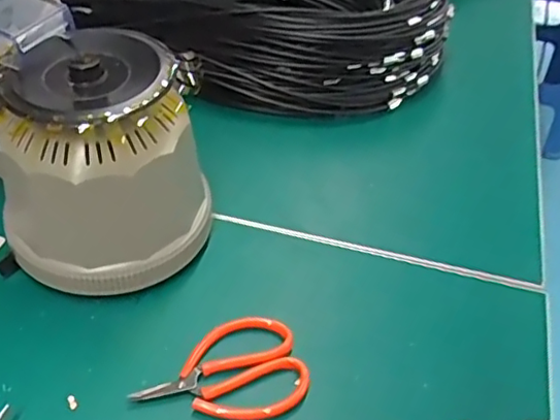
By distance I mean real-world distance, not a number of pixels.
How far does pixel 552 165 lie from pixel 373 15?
1387mm

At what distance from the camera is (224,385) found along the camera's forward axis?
1.295ft

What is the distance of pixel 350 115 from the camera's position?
625 mm

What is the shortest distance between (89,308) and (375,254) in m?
0.224

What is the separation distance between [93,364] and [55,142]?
0.152 meters

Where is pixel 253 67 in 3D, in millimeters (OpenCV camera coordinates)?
(-29, -139, 617)

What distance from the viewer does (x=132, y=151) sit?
1.275ft

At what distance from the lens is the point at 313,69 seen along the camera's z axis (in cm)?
61.1

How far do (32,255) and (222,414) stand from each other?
0.177 meters

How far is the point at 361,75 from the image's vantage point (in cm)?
62.2

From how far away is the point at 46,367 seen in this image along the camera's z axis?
15.58 inches

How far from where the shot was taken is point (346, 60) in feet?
2.002

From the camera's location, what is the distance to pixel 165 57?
41.8cm

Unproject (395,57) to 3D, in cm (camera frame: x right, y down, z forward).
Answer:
(10.8, -14.7, 62.9)

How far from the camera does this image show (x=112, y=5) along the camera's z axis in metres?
0.678

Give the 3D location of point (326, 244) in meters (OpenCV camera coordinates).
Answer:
(0.035, 0.028, 0.498)
